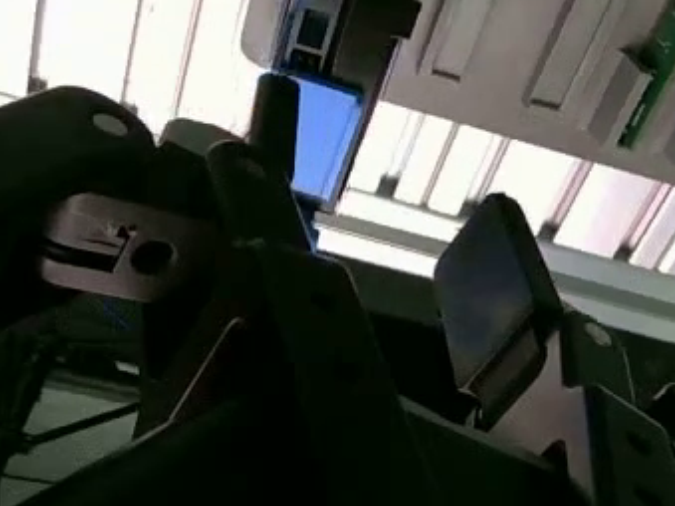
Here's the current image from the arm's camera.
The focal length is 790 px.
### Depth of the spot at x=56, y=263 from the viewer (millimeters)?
101

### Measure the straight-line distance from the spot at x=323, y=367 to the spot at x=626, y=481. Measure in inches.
1.4

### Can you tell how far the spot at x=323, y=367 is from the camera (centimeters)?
8.0

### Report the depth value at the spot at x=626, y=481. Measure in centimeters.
8.6

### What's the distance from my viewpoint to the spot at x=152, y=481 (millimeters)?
70

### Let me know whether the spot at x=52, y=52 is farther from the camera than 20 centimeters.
Yes

